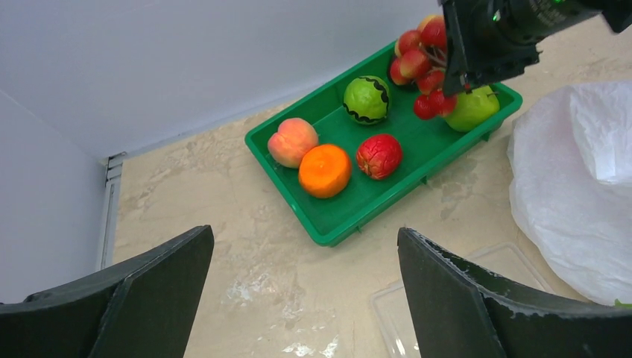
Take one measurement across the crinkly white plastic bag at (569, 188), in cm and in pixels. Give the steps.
Physical size ≈ 21.9 cm
Opposite edges: (569, 86), (569, 284)
Apparent size = 284 - 86 = 198 px
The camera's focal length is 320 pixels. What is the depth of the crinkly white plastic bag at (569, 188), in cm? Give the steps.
Distance = focal length · physical size / apparent size = 320 · 21.9 / 198 = 35.4 cm
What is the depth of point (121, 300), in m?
0.08
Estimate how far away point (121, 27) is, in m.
0.49
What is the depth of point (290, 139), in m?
0.50
